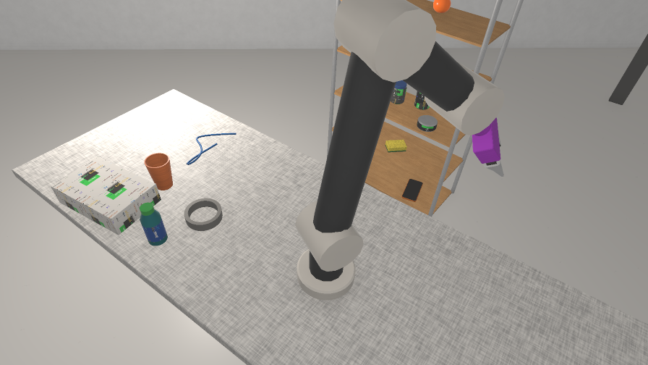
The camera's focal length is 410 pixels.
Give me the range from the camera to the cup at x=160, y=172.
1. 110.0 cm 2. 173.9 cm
1
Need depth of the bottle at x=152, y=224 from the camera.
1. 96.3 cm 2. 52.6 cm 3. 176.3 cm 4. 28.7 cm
1
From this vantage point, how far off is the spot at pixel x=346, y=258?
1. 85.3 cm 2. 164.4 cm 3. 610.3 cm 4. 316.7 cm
1
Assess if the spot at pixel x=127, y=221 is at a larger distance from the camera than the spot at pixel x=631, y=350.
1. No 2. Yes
2
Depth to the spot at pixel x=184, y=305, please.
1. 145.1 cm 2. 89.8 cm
2
